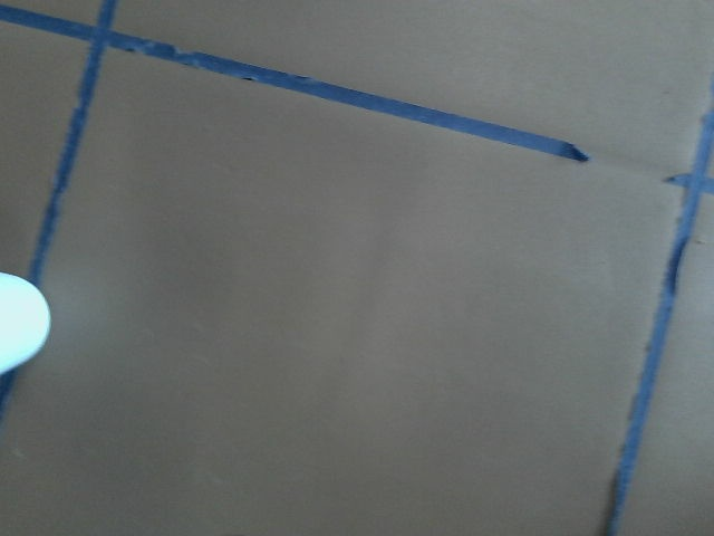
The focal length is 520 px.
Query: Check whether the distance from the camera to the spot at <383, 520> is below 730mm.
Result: yep
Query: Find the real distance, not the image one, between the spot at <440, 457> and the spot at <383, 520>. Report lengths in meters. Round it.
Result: 0.05m
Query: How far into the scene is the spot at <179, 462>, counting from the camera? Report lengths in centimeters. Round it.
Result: 32cm
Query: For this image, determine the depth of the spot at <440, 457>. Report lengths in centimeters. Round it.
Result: 33cm
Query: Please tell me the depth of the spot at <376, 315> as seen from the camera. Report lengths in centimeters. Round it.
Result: 33cm
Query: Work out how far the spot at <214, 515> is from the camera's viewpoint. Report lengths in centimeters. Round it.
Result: 32cm
